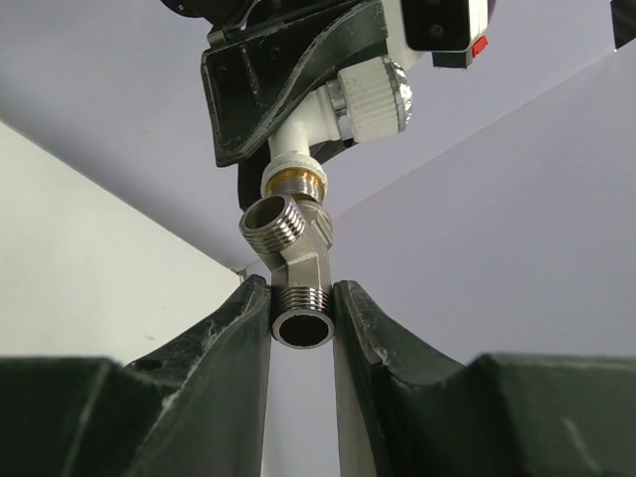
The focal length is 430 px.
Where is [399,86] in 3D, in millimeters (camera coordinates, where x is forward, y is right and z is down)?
(199, 38, -70)

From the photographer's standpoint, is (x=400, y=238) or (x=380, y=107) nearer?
(x=380, y=107)

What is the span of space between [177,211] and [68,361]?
0.945 meters

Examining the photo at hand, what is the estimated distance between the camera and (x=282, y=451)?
32.26 inches

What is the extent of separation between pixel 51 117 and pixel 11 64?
0.098m

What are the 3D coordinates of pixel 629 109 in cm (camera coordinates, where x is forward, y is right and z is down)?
(74.2, 53.8, -22.2)

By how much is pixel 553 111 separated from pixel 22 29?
2.992 ft

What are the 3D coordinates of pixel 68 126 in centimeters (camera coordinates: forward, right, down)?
(73.1, -43.5, -19.4)

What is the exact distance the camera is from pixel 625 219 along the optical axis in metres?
0.667

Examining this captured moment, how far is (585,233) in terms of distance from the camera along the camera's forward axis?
69.3 centimetres

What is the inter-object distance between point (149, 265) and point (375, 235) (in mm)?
469

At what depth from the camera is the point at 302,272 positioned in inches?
5.44

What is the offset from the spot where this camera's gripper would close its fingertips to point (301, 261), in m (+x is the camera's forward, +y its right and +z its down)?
(-0.008, 0.000, -0.010)

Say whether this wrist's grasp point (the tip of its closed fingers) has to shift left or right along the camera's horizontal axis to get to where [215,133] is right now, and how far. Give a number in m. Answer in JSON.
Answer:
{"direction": "left", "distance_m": 0.042}

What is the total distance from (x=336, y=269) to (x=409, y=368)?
890mm

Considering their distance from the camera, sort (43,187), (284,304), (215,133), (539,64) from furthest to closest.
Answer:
(539,64) → (43,187) → (215,133) → (284,304)

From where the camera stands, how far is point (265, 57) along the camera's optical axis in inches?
8.97

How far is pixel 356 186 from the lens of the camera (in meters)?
0.973

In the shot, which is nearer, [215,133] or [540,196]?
[215,133]

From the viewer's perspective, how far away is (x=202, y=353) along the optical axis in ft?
0.267

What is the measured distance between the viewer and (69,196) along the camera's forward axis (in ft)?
2.305

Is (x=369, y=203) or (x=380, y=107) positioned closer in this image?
(x=380, y=107)

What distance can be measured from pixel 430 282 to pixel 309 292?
2.354 ft

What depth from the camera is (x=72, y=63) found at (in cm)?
65.3

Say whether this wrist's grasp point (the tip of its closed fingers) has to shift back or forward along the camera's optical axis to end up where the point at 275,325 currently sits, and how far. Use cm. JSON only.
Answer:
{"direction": "back", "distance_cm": 1.9}

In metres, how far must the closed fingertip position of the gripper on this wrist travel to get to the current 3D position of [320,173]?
0.053

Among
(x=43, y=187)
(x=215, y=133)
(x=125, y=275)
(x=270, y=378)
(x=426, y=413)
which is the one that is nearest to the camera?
(x=426, y=413)
